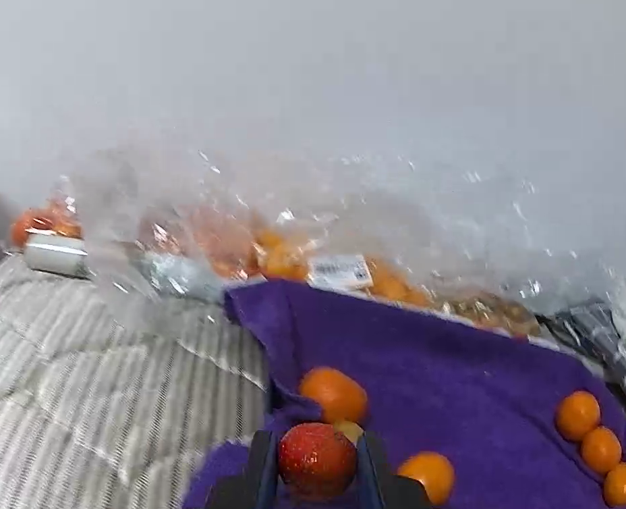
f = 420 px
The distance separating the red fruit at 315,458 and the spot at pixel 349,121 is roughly 40.3 centimetres.
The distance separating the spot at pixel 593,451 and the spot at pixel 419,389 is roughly 15.6 centimetres.
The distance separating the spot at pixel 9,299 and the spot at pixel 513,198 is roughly 49.6 centimetres.
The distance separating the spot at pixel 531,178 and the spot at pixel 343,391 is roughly 43.8 centimetres.
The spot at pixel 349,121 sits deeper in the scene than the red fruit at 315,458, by 34.5 centimetres.
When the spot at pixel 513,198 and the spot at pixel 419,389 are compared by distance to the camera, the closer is the spot at pixel 419,389.
